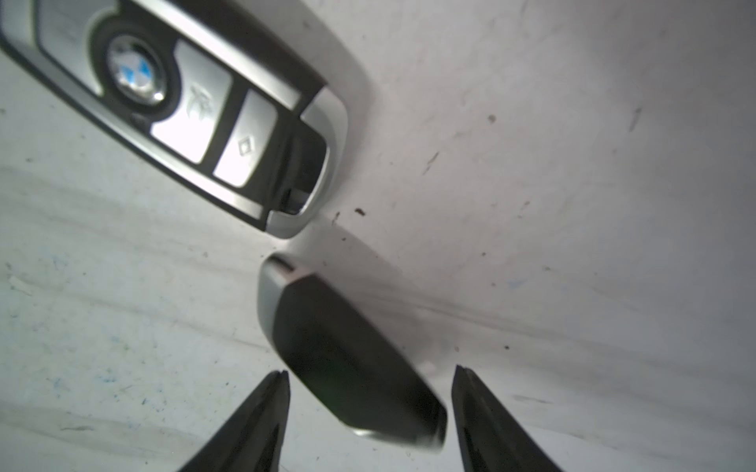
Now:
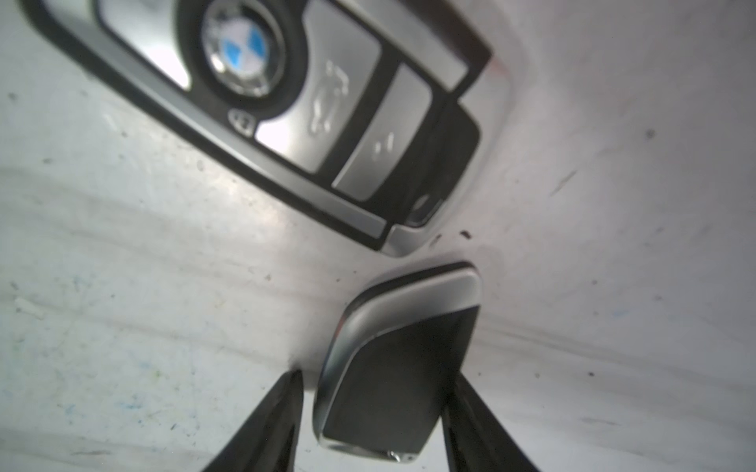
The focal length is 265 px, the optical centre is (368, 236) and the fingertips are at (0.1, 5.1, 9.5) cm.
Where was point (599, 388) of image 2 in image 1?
[519, 362]
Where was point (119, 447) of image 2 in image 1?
[100, 422]
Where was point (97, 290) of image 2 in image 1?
[71, 268]
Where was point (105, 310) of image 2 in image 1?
[79, 287]
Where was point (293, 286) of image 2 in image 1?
[226, 262]
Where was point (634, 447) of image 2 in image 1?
[573, 429]
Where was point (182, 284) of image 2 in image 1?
[138, 262]
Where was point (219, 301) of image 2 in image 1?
[169, 277]
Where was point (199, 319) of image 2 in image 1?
[154, 295]
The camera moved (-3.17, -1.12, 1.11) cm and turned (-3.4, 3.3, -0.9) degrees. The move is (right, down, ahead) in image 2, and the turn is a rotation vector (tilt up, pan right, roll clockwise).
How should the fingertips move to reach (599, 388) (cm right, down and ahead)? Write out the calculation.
In image 1: (519, 362)
Lens distortion: small
Without the rotation = (519, 362) rotated by (3.4, -3.3, 0.9) degrees = (494, 342)
Shift in x = 494 - 599 = -105 px
Pixels from centre = 494 - 368 = 126 px
Depth = (focal length · move right - pixels from centre · move ahead) / shift = (265 · (-3.17) - 126 · 1.11) / (-105) = (-840.05 - 139.86) / (-105) = -979.91 / (-105) = 9.3 cm
Right of the camera ≈ 8.2 cm
Down from the camera ≈ 5.0 cm
Offset = (right, down, depth) - fingertips = (8.2, 5.0, 9.3) - (0.1, 5.1, 9.5) = (8.1, -0.1, -0.2) cm
Between the fingers? no
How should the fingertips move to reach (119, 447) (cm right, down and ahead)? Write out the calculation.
In image 1: (100, 422)
Lens distortion: small
Without the rotation = (100, 422) rotated by (3.4, -3.3, 0.9) degrees = (76, 406)
Shift in x = 76 - 119 = -43 px
Pixels from centre = 76 - 368 = -292 px
Depth = (focal length · move right - pixels from centre · move ahead) / shift = (265 · (-3.17) - (-292) · 1.11) / (-43) = (-840.05 - (-324.12)) / (-43) = -515.93 / (-43) = 12.0 cm
Right of the camera ≈ -11.3 cm
Down from the camera ≈ 9.0 cm
Offset = (right, down, depth) - fingertips = (-11.3, 9.0, 12.0) - (0.1, 5.1, 9.5) = (-11.4, 3.9, 2.5) cm
Between the fingers? no
